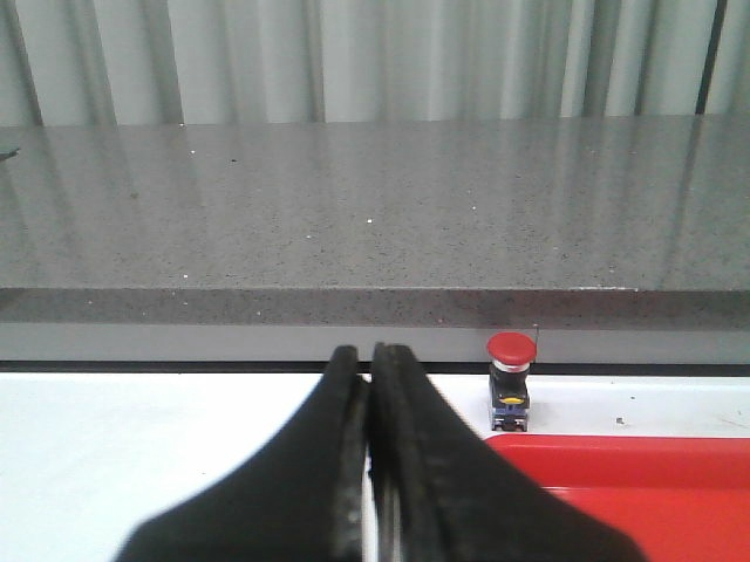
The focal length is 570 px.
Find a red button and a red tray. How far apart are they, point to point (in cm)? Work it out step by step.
Red button: at (511, 348), depth ≈ 46.0 cm
Red tray: at (675, 492), depth ≈ 41.6 cm
Offset across the image ≈ 14.3 cm
Depth offset = 46.0 − 41.6 = 4.4 cm
Total distance = √(offset across the image² + depth offset²) = √(14.3² + 4.4²) = 15.0 cm
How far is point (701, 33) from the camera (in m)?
1.005
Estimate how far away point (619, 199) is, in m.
0.687
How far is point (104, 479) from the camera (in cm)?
45.3
